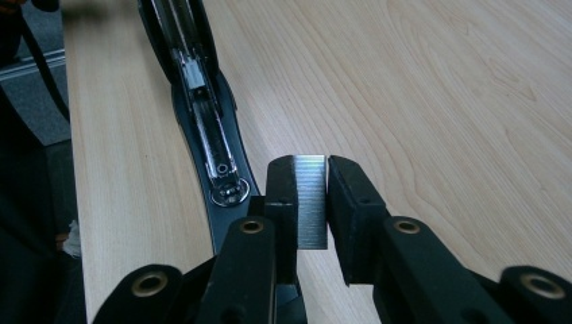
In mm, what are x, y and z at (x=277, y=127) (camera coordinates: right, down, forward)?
(-7, -30, 263)

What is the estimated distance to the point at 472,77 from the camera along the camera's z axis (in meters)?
0.290

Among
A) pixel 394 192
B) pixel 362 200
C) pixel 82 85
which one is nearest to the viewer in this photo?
pixel 362 200

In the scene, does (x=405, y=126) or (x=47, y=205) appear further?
(x=47, y=205)

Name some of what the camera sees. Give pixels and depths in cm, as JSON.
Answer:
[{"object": "long shiny metal channel", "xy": [203, 115], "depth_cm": 21.9}]

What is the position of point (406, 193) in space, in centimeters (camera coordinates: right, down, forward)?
(9.6, 2.5, 23.2)

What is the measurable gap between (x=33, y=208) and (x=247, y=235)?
0.328 metres

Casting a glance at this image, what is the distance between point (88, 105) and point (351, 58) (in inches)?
10.24

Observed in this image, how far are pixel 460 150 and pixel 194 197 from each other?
0.740ft

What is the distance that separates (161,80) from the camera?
28.8 centimetres

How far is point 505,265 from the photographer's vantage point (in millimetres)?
206

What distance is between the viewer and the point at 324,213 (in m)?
0.102

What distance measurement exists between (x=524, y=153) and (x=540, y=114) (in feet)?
0.169

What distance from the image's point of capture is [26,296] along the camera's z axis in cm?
21.7

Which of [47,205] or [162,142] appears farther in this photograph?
[47,205]

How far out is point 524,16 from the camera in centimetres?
33.3

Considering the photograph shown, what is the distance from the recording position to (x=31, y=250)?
0.238m

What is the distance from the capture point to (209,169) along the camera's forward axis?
0.210 meters
